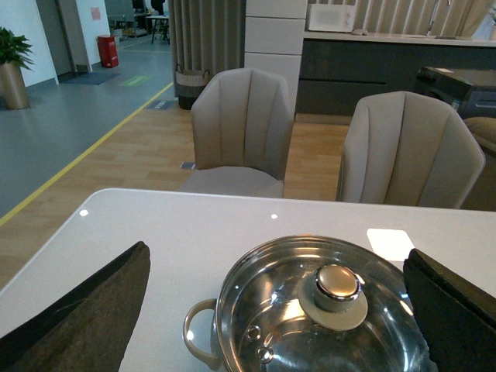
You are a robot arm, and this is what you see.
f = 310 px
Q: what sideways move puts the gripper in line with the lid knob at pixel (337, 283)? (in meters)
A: right by 0.079 meters
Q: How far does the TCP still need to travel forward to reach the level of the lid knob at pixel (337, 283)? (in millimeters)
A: about 137 millimeters
